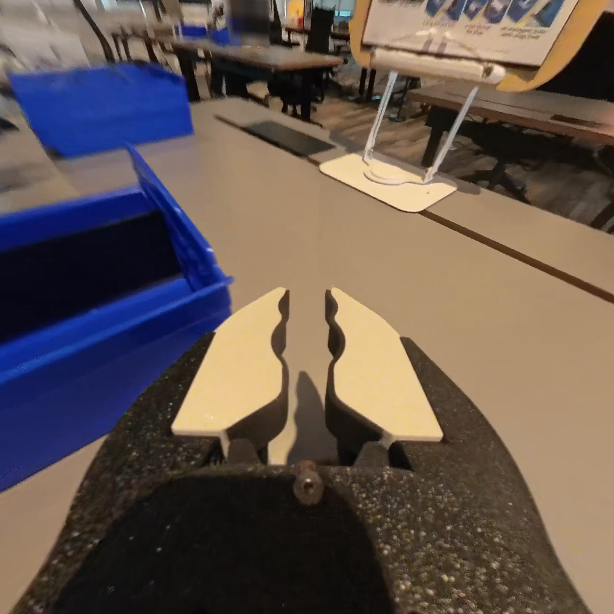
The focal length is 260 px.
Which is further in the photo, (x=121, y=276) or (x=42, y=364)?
(x=121, y=276)

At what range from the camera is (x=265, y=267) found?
0.32 metres

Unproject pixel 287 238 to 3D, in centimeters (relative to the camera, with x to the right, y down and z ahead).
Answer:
(-2.6, -9.6, 35.8)

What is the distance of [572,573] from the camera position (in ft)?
0.49

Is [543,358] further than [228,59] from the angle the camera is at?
No

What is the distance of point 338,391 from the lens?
2.81 inches

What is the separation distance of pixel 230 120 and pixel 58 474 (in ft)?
2.64

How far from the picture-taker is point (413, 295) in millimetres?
294

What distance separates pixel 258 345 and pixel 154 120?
0.68 metres

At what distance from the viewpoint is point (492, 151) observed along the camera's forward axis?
5.766 ft

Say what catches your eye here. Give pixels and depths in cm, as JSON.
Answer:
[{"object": "deep blue plastic bin", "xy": [109, 335], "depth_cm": 13.2}, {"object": "white stand", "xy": [392, 182], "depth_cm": 46.6}]

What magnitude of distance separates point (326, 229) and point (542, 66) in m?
0.33

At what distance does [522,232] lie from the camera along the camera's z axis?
38.6 centimetres

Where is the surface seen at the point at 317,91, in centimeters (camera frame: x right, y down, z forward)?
(10.6, -220.4, 263.2)

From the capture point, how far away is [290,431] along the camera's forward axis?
0.20 metres

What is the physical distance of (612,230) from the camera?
1.59 m

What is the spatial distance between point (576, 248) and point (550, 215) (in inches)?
3.55

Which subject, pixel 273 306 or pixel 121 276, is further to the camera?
pixel 121 276
